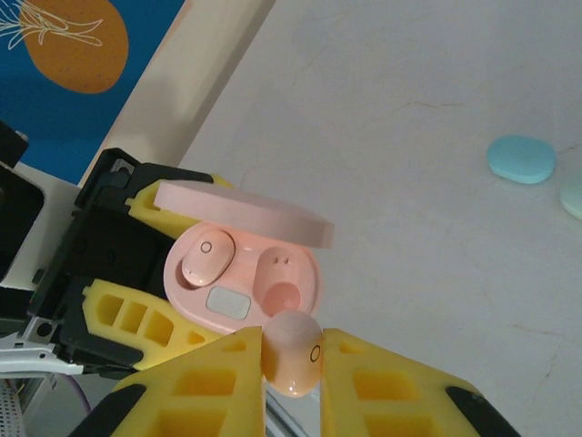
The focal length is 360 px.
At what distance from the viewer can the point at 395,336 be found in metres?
0.379

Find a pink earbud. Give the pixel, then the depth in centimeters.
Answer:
(293, 357), 8.1 centimeters

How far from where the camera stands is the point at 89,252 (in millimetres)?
159

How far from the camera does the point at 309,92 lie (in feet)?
1.906

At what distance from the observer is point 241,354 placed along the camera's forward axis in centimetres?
7.5

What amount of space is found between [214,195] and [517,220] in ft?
1.157

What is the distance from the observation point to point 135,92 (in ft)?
2.205

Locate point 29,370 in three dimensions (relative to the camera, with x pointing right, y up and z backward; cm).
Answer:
(-29.3, -17.1, -40.0)

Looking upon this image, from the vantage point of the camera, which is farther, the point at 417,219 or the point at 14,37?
the point at 14,37

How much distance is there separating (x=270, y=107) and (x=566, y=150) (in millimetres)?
431

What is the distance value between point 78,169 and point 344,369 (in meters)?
0.719

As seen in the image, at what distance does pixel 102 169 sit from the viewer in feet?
0.574

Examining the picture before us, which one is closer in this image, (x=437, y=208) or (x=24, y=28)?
(x=437, y=208)

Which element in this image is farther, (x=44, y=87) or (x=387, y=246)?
(x=44, y=87)

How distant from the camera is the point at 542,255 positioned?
0.330 metres

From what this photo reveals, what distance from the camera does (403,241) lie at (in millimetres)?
410

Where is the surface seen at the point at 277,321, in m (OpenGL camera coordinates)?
(-0.003, -0.024, -0.085)

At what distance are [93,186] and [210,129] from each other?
22.10 inches
